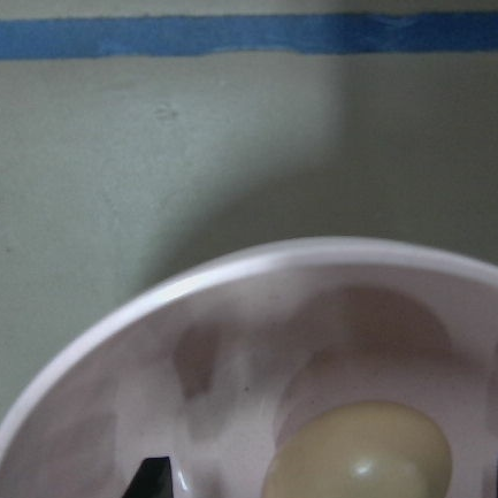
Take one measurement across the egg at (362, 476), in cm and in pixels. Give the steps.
True size ≈ 5.4 cm
Edge pixels: (266, 476), (451, 476)
Size in the image = 451 − 266 = 185 px
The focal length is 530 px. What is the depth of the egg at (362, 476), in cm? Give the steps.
Distance = focal length × true size / size in the image = 530 × 5.4 / 185 = 15.5 cm
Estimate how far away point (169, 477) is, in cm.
14.3
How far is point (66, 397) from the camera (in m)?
0.134
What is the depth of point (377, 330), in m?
0.164
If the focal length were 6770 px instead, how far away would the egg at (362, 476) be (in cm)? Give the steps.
Distance = focal length × true size / size in the image = 6770 × 5.4 / 185 = 197.6 cm
